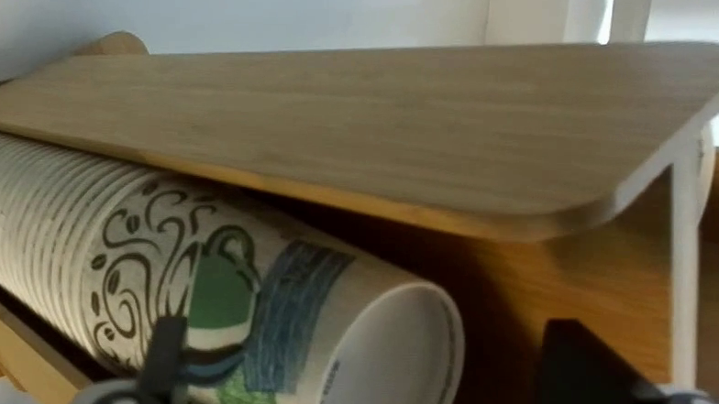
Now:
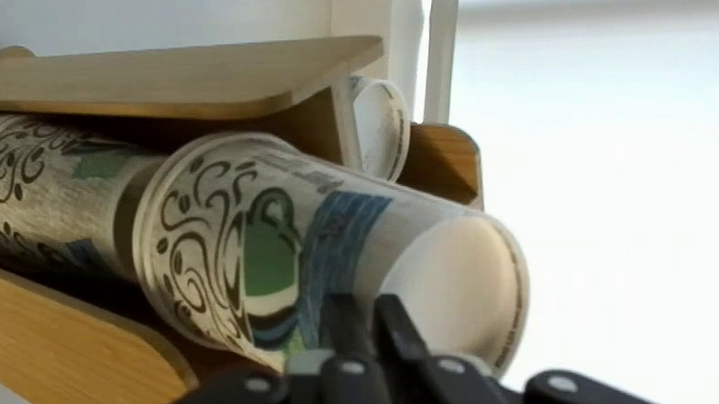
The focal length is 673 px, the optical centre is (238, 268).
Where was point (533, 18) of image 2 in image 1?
out of view
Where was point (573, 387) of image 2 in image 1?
on the gripper
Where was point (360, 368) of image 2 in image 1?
on the gripper
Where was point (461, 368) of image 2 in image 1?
on the gripper
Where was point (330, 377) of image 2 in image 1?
on the gripper
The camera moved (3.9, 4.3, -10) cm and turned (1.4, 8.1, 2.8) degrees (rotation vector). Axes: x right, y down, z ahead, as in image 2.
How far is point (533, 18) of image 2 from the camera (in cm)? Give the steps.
Same point in image 1: out of view, so can't triangulate
Depth by eye ≈ 86.2 cm
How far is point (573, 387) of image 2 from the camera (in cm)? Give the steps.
Same point in image 1: it moves with the camera, so can't triangulate
Depth by eye ≈ 11.9 cm
